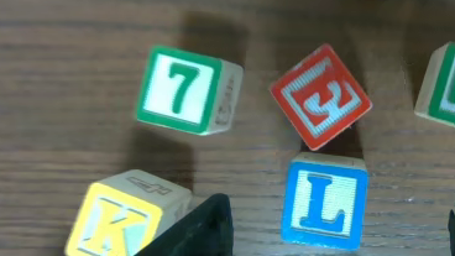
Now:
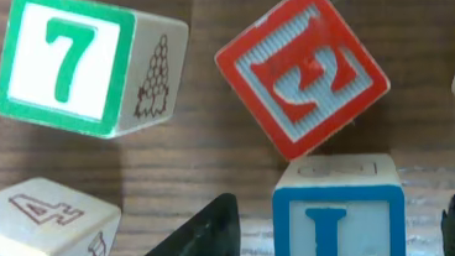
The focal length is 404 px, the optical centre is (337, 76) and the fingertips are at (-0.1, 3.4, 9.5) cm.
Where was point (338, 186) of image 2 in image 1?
[328, 165]
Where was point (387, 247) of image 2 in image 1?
[352, 207]
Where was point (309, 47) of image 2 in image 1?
[325, 82]
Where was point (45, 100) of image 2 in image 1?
[166, 112]
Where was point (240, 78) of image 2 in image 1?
[283, 99]
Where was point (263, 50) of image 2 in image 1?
[298, 83]
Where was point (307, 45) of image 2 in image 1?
[323, 80]
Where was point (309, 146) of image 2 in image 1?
[324, 140]
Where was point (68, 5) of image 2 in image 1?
[183, 55]
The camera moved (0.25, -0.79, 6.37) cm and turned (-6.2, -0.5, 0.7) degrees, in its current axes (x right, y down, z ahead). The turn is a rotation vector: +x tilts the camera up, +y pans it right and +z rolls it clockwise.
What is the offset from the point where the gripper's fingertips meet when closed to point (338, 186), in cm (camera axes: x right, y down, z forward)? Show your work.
Same point in image 1: (328, 165)
Lens distortion: small
Corrected for the turn = (328, 165) rotated by (6.2, 0.5, -0.7) degrees = (332, 120)
Disparity in y = 120 − 186 = -66 px
Pixels from centre = 120 − 76 = 44 px
Depth = (focal length × move down − pixels from centre × move ahead) / disparity = (404 × (-0.79) − 44 × 6.37) / (-66) = (-319.16 − 280.28) / (-66) = -599.44 / (-66) = 9.1 cm
Right of the camera = (x − centre x) × depth / focal length = (338 − 337) × 9.1 / 404 = 0.0 cm
Down from the camera = (y − centre y) × depth / focal length = (186 − 76) × 9.1 / 404 = 2.5 cm
From the fingertips = (right, down, depth) − fingertips = (0.0, 2.5, 9.1) − (-0.1, 3.4, 9.5) = (0.1, -0.9, -0.4) cm
If I closed now, would that point be between the fingertips? yes
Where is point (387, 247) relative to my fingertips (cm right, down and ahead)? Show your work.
Same point in image 1: (352, 207)
Lens distortion: small
Corrected for the turn = (352, 207) rotated by (6.2, 0.5, -0.7) degrees = (356, 160)
Disparity in y = 160 − 247 = -87 px
Pixels from centre = 160 − 76 = 84 px
Depth = (focal length × move down − pixels from centre × move ahead) / disparity = (404 × (-0.79) − 84 × 6.37) / (-87) = (-319.16 − 535.08) / (-87) = -854.24 / (-87) = 9.8 cm
Right of the camera = (x − centre x) × depth / focal length = (387 − 337) × 9.8 / 404 = 1.2 cm
Down from the camera = (y − centre y) × depth / focal length = (247 − 76) × 9.8 / 404 = 4.1 cm
From the fingertips = (right, down, depth) − fingertips = (1.2, 4.1, 9.8) − (-0.1, 3.4, 9.5) = (1.3, 0.7, 0.3) cm
If I closed now, would that point be between the fingertips? yes
